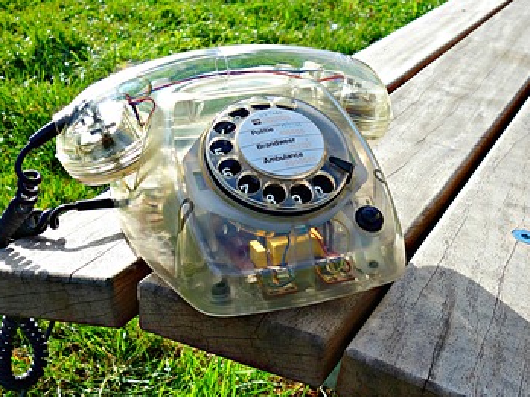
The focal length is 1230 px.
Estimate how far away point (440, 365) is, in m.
0.78
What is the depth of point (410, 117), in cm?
114.3
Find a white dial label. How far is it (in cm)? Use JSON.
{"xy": [280, 143], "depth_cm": 82.5}
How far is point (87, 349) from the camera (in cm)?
130.1
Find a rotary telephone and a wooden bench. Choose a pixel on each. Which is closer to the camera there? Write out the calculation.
Rotary telephone: at (220, 187), depth ≈ 79.8 cm
Wooden bench: at (463, 218), depth ≈ 95.4 cm
Comparison: 79.8 < 95.4
Closer to the camera: rotary telephone
